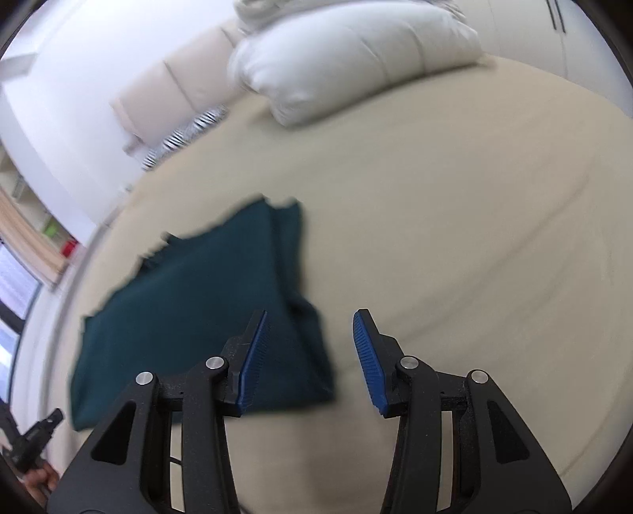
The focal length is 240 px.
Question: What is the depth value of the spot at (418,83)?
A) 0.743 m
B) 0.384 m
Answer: B) 0.384 m

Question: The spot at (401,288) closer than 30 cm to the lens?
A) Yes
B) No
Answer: A) Yes

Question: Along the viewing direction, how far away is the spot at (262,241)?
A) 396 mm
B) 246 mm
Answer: B) 246 mm

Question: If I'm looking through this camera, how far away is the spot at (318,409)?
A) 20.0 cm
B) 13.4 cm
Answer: B) 13.4 cm

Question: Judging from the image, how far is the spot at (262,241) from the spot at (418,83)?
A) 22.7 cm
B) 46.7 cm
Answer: B) 46.7 cm

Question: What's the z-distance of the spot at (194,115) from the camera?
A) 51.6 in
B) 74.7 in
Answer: A) 51.6 in

